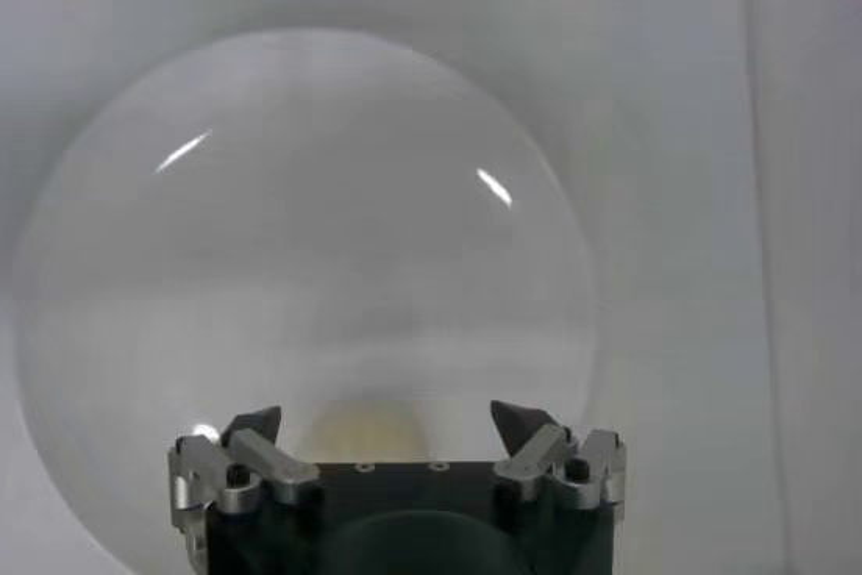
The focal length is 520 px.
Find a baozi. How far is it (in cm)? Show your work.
Position in the image: (366, 424)
Edges: (309, 432), (422, 432)
Apparent span = 422 - 309 = 113 px
True span ≈ 6.7 cm
Depth = focal length × true span / apparent span = 520 × 6.7 / 113 = 30.8 cm
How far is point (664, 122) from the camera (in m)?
0.33
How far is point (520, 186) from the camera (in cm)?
29.5
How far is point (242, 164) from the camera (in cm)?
28.2
